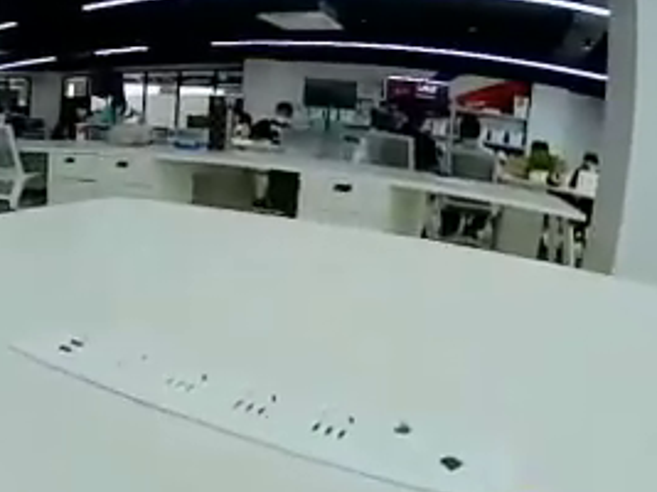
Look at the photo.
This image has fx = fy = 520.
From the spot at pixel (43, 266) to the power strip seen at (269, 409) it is 0.3 meters.
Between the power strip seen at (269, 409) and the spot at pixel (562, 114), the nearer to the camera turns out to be the power strip seen at (269, 409).
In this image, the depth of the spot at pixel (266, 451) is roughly 0.2 meters.
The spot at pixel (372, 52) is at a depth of 5.4 meters.
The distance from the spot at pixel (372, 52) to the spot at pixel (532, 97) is 1.8 meters.
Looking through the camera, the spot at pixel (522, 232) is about 4.1 meters away.
